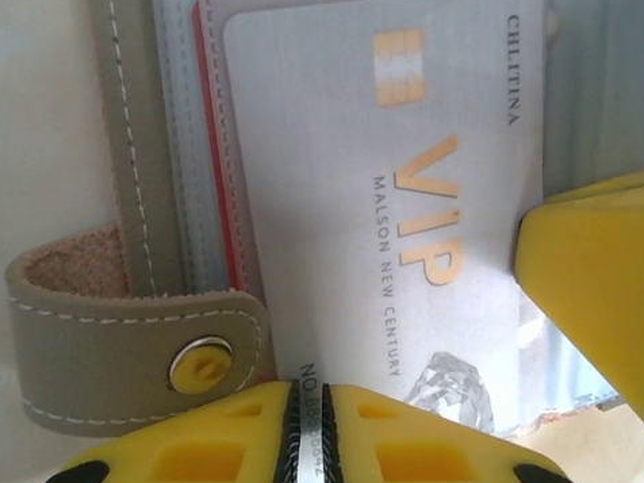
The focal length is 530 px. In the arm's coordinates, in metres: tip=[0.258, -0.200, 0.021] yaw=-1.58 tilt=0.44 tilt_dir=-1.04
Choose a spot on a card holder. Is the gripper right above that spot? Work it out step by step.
Card holder: at (134, 156)
Going straight down, the gripper lands at: (310, 406)
Offset right in the picture ≈ -0.026 m
Offset up in the picture ≈ 0.045 m
Picture right, in the arm's axes = (cos(yaw), sin(yaw)) = (cos(-1.58), sin(-1.58)) = (-0.009, -1.000)
Picture up, in the arm's axes = (-sin(yaw), cos(yaw)) = (1.000, -0.009)
Move = offset right × picture right + offset up × picture up = -0.026 × (-0.009, -1.000) + 0.045 × (1.000, -0.009) = (0.045, 0.026) m
Target = tip + move = (0.258, -0.200) + (0.045, 0.026) = (0.303, -0.174) m
Distance to move = √(0.045² + 0.026²) = 0.052 m
Lined up (within 0.02 m)? 0.052 ≥ 0.02, so no
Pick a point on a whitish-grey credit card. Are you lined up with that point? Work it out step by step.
Whitish-grey credit card: at (425, 156)
Going straight down, the gripper lands at: (310, 406)
Offset right in the picture ≈ 0.020 m
Offset up in the picture ≈ 0.044 m
Picture right, in the arm's axes = (cos(yaw), sin(yaw)) = (cos(-1.58), sin(-1.58)) = (-0.009, -1.000)
Picture up, in the arm's axes = (-sin(yaw), cos(yaw)) = (1.000, -0.009)
Move = offset right × picture right + offset up × picture up = 0.020 × (-0.009, -1.000) + 0.044 × (1.000, -0.009) = (0.044, -0.020) m
Target = tip + move = (0.258, -0.200) + (0.044, -0.020) = (0.302, -0.220) m
Distance to move = √(0.044² + (-0.020)²) = 0.048 m
Lined up (within 0.02 m)? 0.048 ≥ 0.02, so no
